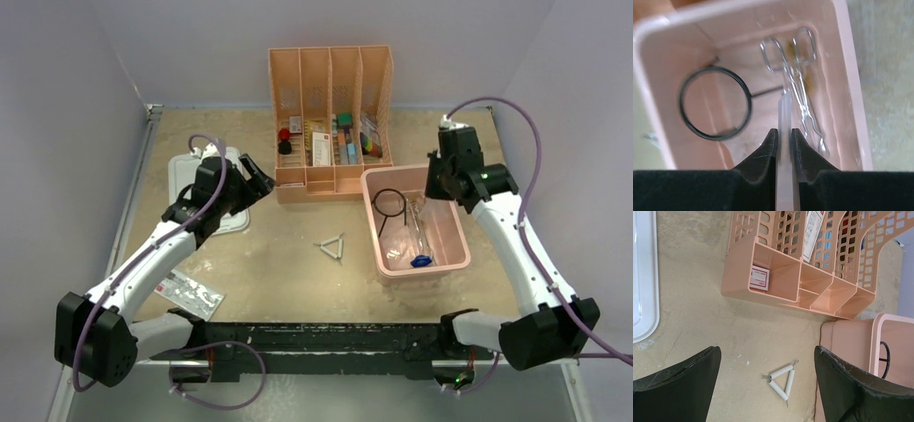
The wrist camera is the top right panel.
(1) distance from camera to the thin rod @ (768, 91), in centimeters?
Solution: Somewhere near 35.2 centimeters.
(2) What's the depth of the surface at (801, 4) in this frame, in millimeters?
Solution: It's about 212 millimeters away.
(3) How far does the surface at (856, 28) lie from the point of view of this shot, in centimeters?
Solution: Looks like 32.3 centimeters.
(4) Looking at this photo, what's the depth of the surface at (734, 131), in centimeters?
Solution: Estimated at 23.9 centimeters.
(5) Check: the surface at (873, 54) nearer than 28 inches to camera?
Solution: Yes
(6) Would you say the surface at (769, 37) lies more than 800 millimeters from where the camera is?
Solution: No
